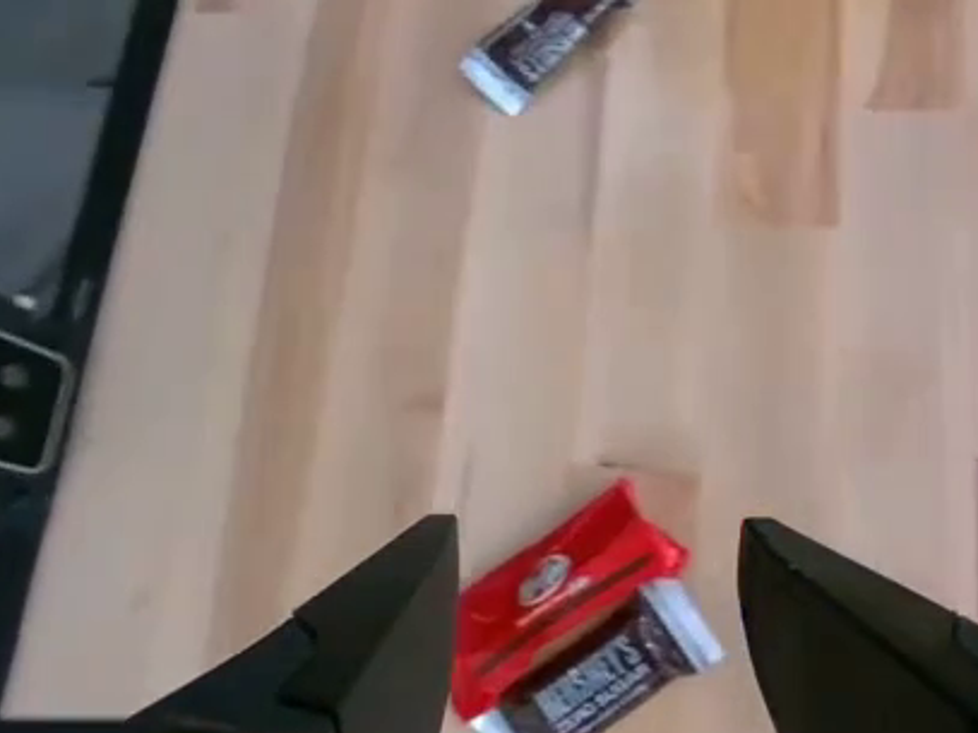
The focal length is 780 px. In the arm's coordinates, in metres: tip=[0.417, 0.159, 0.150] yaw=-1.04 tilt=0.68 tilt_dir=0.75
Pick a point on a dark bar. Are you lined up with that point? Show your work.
Dark bar: pixel (594, 688)
Spot straight below the gripper: (655, 622)
Error right in the image ≈ -0.018 m
Error up in the image ≈ -0.019 m
Image right, in the arm's axes = (cos(yaw), sin(yaw)) = (cos(-1.04), sin(-1.04)) = (0.506, -0.862)
Image up, in the arm's axes = (-sin(yaw), cos(yaw)) = (0.862, 0.506)
Move = error right × image right + error up × image up = -0.018 × (0.506, -0.862) + (-0.019) × (0.862, 0.506) = (-0.025, 0.006) m
Goal = tip + move = (0.417, 0.159) + (-0.025, 0.006) = (0.392, 0.165) m
Length of the move = √((-0.025)² + 0.006²) = 0.026 m
Lined up (within 0.02 m)? 0.026 ≥ 0.02, so no
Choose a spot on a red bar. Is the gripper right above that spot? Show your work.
Red bar: pixel (553, 585)
Spot straight below the gripper: (655, 622)
Error right in the image ≈ -0.030 m
Error up in the image ≈ 0.011 m
Image right, in the arm's axes = (cos(yaw), sin(yaw)) = (cos(-1.04), sin(-1.04)) = (0.506, -0.862)
Image up, in the arm's axes = (-sin(yaw), cos(yaw)) = (0.862, 0.506)
Move = error right × image right + error up × image up = -0.030 × (0.506, -0.862) + 0.011 × (0.862, 0.506) = (-0.006, 0.031) m
Goal = tip + move = (0.417, 0.159) + (-0.006, 0.031) = (0.411, 0.190) m
Length of the move = √((-0.006)² + 0.031²) = 0.032 m
Lined up (within 0.02 m)? 0.032 ≥ 0.02, so no
